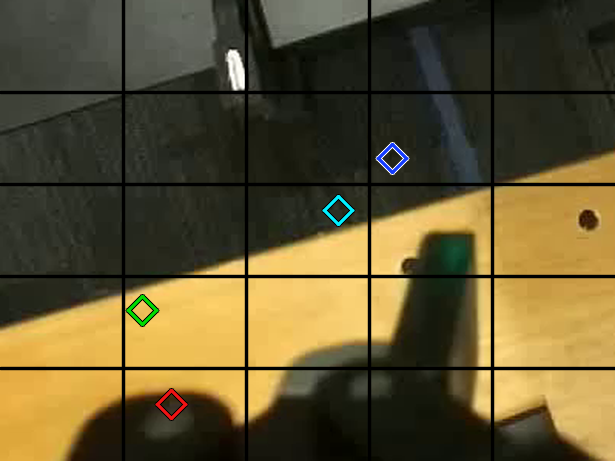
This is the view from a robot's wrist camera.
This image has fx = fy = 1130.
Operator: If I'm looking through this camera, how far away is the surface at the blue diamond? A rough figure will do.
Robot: roughly 136 cm
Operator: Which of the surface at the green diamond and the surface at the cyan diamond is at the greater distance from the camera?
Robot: the surface at the cyan diamond
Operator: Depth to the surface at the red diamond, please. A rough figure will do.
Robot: roughly 11 cm
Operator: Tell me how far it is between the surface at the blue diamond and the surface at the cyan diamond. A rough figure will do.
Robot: roughly 9 cm
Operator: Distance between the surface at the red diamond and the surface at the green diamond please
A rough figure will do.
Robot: roughly 42 cm
